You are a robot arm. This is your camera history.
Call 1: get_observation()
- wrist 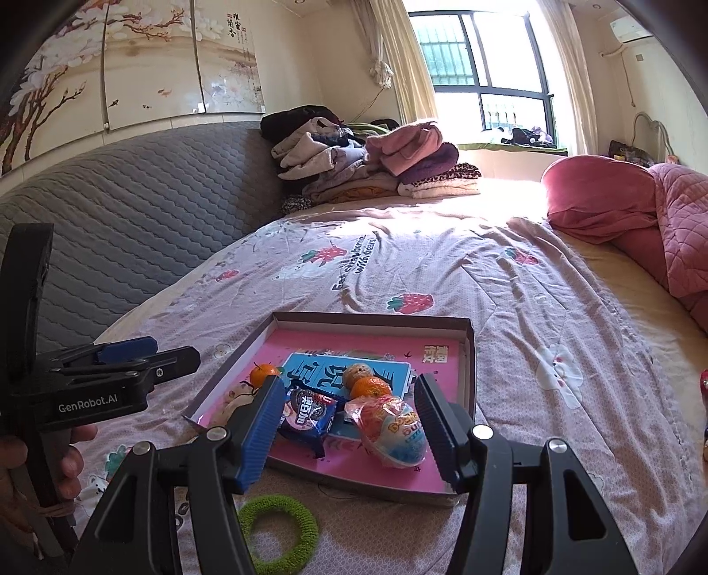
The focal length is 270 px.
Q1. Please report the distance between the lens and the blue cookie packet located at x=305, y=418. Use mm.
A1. 236

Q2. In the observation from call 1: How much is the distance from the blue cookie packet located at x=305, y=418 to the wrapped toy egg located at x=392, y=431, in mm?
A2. 85

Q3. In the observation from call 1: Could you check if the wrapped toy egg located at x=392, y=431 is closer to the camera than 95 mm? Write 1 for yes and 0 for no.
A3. 0

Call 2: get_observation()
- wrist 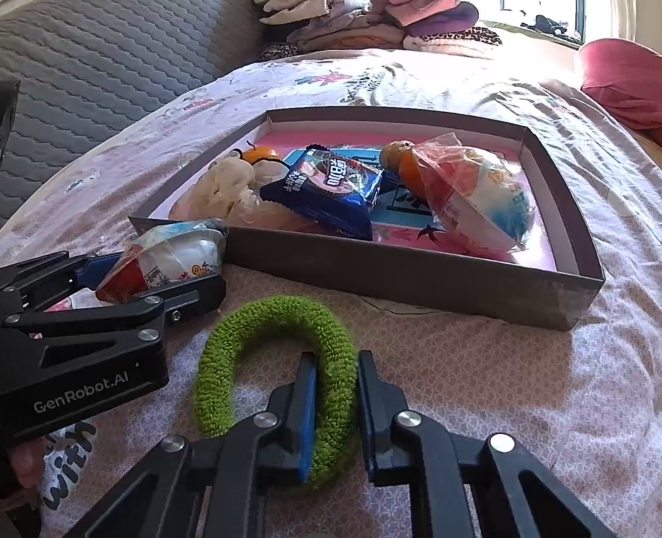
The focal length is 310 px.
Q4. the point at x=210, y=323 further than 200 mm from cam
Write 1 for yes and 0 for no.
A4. 0

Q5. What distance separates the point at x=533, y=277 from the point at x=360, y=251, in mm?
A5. 79

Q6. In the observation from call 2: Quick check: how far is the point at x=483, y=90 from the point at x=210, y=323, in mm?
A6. 545

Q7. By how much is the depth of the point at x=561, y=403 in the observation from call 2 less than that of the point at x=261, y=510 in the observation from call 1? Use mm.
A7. 75

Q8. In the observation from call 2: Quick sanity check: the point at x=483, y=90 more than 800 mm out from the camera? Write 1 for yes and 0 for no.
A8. 0

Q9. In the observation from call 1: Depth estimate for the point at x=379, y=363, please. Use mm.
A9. 329

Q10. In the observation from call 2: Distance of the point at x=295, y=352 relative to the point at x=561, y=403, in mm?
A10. 121

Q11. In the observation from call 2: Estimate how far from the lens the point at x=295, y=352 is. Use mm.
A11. 125

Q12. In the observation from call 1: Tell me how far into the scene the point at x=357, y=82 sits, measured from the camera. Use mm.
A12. 1985

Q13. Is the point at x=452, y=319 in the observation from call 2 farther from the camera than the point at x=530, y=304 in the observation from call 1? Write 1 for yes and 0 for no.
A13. 0

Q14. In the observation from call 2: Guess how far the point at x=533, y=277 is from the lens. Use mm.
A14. 111

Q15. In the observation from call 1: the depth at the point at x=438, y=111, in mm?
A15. 1913

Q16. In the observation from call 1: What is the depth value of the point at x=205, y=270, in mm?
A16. 751

